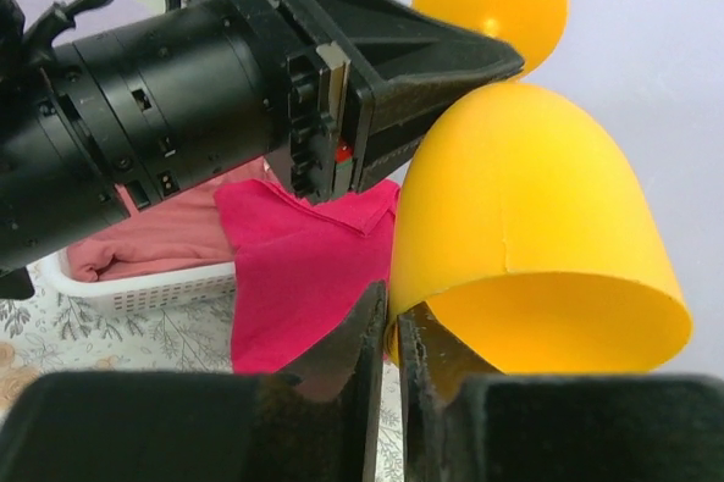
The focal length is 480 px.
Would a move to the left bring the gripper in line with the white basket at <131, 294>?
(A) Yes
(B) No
A
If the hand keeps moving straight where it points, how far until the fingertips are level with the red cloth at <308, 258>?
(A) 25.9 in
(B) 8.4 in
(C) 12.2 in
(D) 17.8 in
B
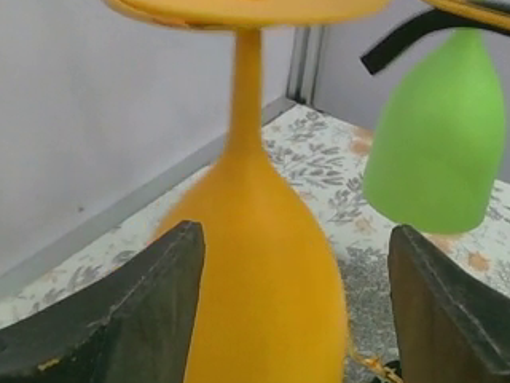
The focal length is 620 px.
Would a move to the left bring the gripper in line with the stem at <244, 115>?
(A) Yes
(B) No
A
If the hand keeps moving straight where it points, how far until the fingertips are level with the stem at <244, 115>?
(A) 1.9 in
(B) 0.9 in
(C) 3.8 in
A
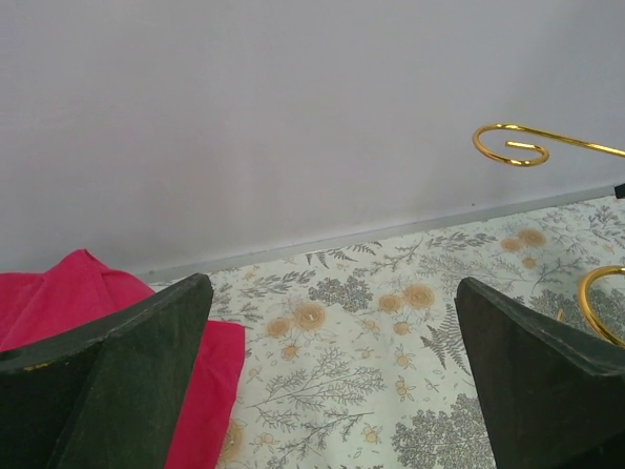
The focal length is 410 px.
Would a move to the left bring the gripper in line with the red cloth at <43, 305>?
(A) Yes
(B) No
A
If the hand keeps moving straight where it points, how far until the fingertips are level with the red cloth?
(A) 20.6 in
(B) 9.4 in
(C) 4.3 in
C
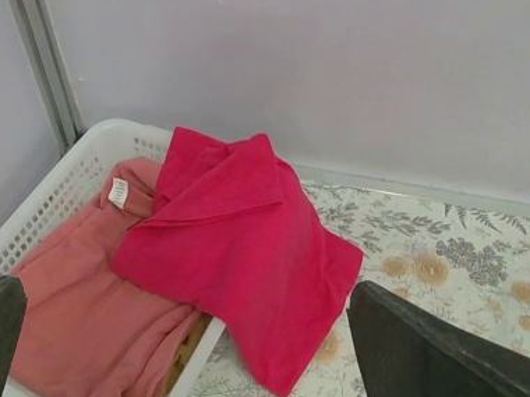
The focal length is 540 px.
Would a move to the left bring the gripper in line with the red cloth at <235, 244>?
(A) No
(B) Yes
A
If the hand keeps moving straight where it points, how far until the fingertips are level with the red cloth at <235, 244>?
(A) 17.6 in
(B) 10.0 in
B
